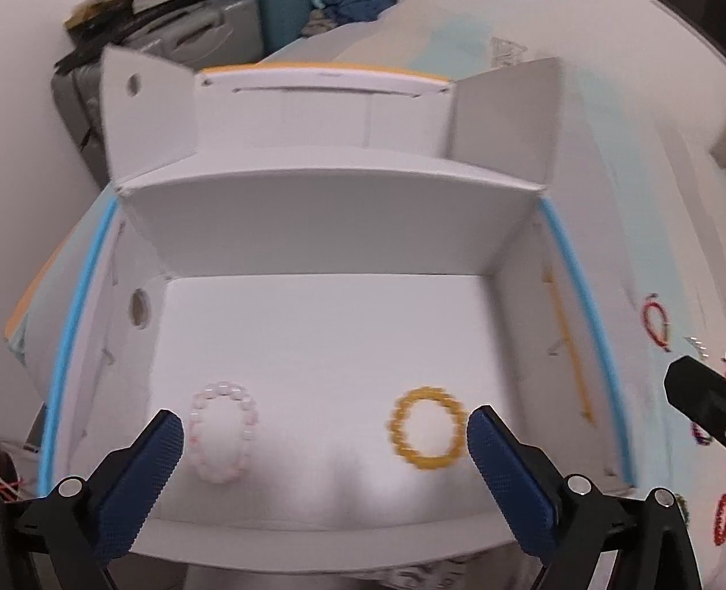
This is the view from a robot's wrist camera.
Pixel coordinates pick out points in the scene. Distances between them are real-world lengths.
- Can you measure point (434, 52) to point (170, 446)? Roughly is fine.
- 94cm
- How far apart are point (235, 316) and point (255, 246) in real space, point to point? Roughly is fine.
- 7cm
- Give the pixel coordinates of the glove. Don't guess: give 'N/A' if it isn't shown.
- N/A
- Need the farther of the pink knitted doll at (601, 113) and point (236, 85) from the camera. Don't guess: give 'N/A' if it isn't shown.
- N/A
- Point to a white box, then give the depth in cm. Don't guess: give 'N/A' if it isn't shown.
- (327, 336), 30cm
